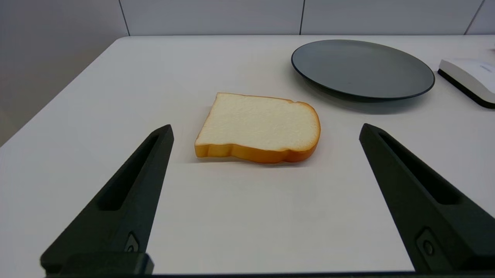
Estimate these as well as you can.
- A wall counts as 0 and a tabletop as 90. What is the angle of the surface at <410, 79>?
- 74 degrees
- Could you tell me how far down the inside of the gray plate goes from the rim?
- 1.5 cm
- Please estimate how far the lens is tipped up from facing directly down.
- 49 degrees
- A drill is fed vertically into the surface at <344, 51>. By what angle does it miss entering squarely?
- 13 degrees
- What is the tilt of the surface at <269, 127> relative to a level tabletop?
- 1 degree
